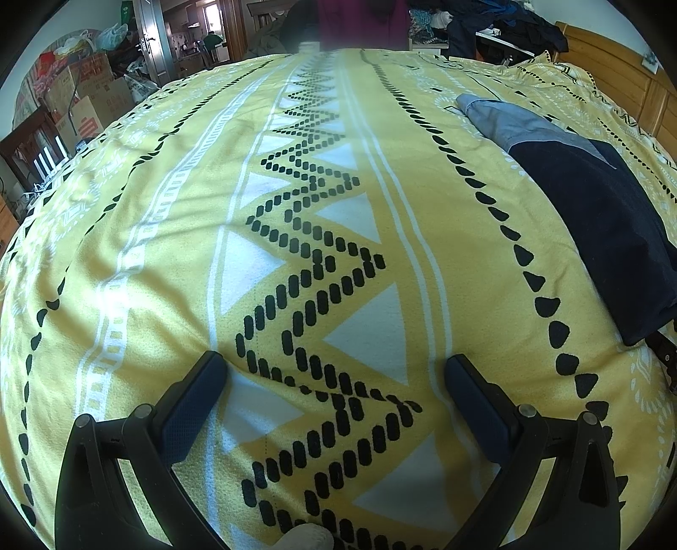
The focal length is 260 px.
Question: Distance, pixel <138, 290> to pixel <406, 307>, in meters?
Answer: 0.139

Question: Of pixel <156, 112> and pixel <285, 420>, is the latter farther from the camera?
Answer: no

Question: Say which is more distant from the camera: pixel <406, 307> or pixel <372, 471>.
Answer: pixel <406, 307>

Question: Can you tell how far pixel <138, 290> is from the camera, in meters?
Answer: 0.115

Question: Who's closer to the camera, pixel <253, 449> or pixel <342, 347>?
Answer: pixel <253, 449>

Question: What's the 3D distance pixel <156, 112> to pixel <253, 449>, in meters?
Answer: 0.630

